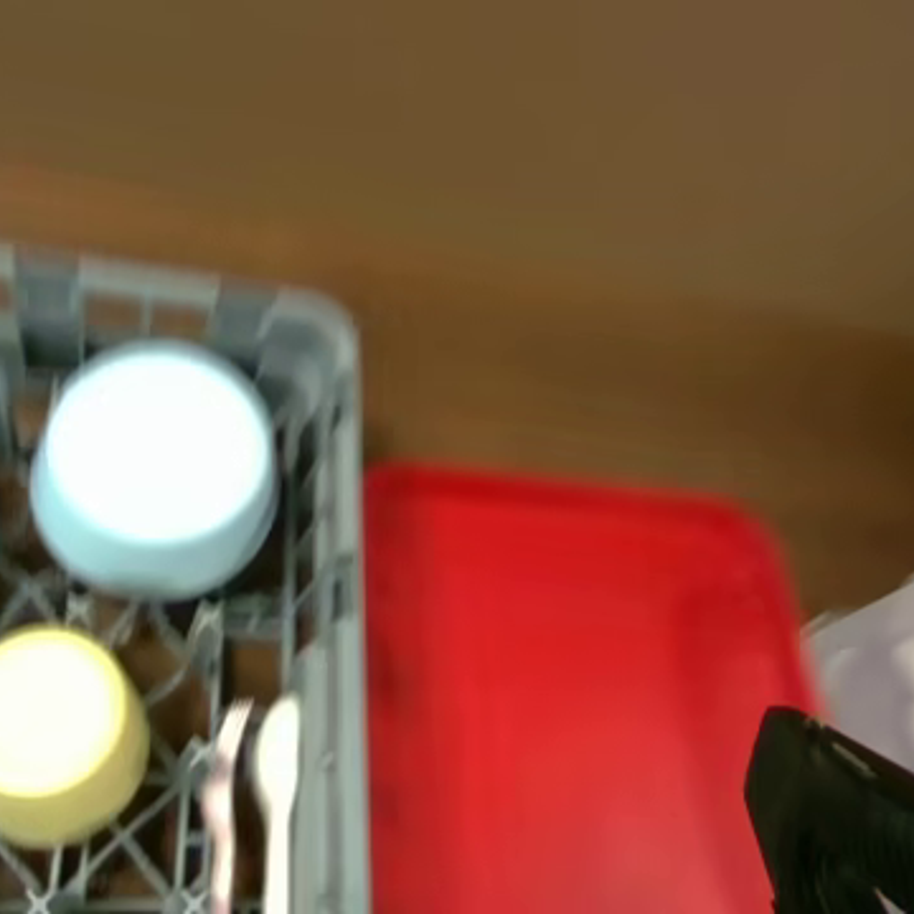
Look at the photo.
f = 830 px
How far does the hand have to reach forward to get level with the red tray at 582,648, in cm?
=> 30.4 cm
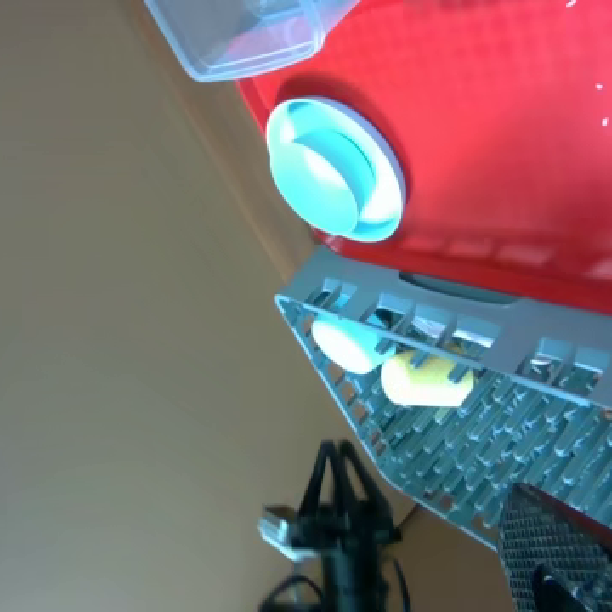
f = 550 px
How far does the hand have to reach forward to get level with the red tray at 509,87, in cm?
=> 35.9 cm
